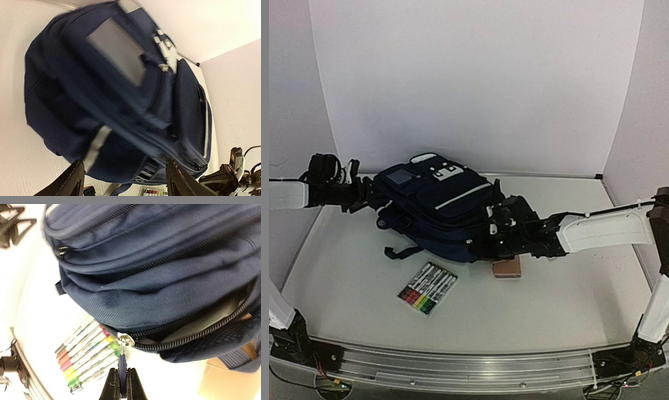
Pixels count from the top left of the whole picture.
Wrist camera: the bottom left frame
Camera distance of the silver slider at pixel (124, 340)?
A) 11 mm B) 44 mm C) 90 mm D) 22 mm

C) 90 mm

need distance the spot at pixel (227, 369) to the spot at pixel (203, 230)
A) 94 mm B) 135 mm C) 194 mm D) 277 mm

B) 135 mm

how far away is the spot at pixel (168, 366) from the camera in this shot
A) 304 mm B) 159 mm

B) 159 mm

How far into the scene is the spot at pixel (203, 230), counting from the camera?
A) 68 mm B) 40 mm C) 24 mm

A) 68 mm

Going by depth from the camera, is the spot at pixel (128, 386) the nearer one relative to the spot at pixel (108, 279)?
A) No B) Yes

B) Yes

Along the viewing direction, how far away is the spot at pixel (230, 279)?
A) 70 mm B) 104 mm C) 227 mm D) 154 mm

A) 70 mm

Which one's nearer, the spot at pixel (227, 369) or the spot at pixel (160, 299)?
A) the spot at pixel (160, 299) B) the spot at pixel (227, 369)

A) the spot at pixel (160, 299)

